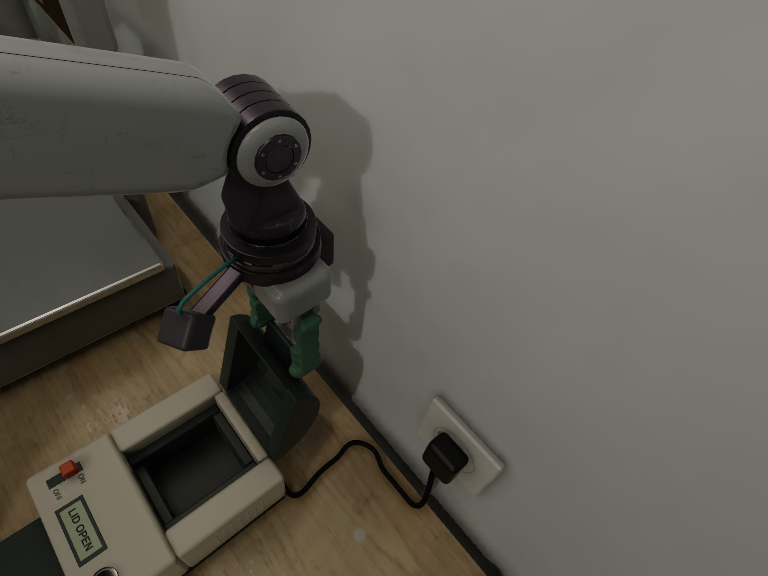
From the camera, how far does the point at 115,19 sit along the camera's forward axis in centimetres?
64.2

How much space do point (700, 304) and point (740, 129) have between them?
0.253ft

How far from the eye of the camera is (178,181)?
23.4 cm

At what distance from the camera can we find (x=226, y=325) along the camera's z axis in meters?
0.660

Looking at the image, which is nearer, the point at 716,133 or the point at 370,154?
the point at 716,133

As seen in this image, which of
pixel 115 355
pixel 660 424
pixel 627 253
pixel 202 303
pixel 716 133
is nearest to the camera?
pixel 716 133

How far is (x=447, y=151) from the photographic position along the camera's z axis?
285 mm

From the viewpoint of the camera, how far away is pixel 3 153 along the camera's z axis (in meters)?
0.179

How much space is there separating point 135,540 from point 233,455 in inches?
5.14

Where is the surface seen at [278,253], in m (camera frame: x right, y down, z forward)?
(-0.068, -0.022, 0.305)

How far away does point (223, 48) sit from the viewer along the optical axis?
0.443 metres

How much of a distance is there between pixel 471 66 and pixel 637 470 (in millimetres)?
254

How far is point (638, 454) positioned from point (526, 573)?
0.267 m

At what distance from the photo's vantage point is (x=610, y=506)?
32.4 centimetres

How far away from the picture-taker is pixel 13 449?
52.9 centimetres

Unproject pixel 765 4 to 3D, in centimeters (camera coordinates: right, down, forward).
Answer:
(12.0, -8.9, 15.0)

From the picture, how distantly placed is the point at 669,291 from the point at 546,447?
0.571ft

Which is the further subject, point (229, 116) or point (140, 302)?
point (140, 302)

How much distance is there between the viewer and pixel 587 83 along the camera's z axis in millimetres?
203

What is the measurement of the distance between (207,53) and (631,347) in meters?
0.463

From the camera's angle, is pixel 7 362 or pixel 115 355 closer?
pixel 7 362

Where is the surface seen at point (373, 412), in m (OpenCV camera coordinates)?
(-0.013, 0.155, 0.592)

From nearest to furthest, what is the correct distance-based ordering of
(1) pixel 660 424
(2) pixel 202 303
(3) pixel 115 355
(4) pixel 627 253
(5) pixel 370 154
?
(4) pixel 627 253 < (1) pixel 660 424 < (2) pixel 202 303 < (5) pixel 370 154 < (3) pixel 115 355
